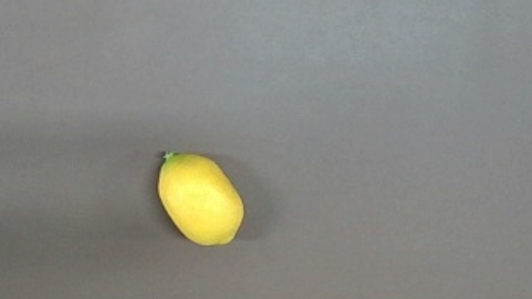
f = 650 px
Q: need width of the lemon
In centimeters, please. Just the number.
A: 5.8
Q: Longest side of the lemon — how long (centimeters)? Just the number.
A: 9.3
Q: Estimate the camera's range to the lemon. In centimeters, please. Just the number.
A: 54.7
